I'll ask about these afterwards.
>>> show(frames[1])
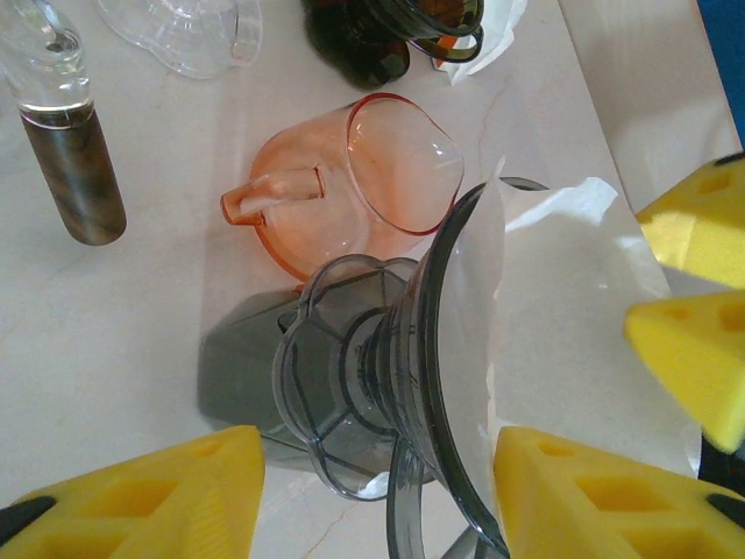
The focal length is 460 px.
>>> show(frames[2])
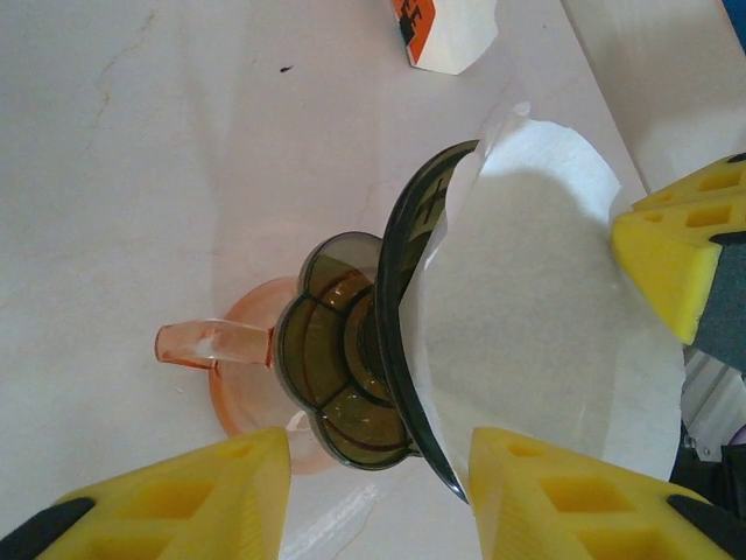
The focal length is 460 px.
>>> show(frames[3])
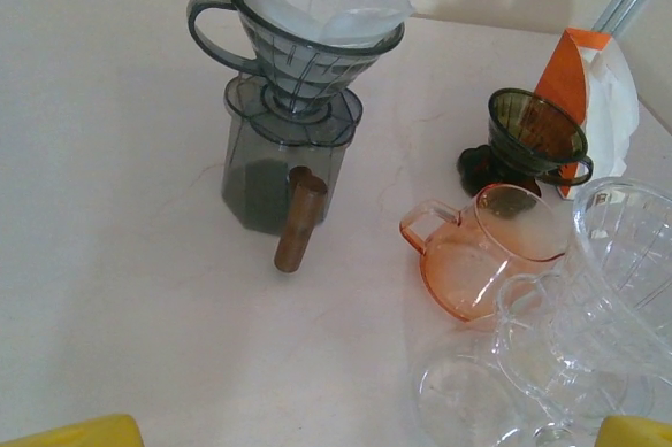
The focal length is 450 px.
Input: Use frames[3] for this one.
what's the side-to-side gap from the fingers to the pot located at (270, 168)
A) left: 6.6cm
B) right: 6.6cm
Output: A)
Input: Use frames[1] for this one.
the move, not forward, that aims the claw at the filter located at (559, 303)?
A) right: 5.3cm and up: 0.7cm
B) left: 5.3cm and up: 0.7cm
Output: A)
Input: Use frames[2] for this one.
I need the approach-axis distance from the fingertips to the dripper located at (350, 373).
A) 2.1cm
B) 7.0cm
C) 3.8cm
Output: B)
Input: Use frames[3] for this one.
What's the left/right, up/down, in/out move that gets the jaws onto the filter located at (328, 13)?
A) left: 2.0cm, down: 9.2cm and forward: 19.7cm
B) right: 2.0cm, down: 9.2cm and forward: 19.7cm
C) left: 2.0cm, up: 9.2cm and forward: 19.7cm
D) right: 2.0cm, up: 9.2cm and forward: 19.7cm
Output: C)
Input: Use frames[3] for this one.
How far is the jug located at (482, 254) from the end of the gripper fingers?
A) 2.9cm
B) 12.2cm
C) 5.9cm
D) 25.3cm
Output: D)
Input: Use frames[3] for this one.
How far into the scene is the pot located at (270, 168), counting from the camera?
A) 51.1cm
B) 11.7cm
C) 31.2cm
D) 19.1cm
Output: C)
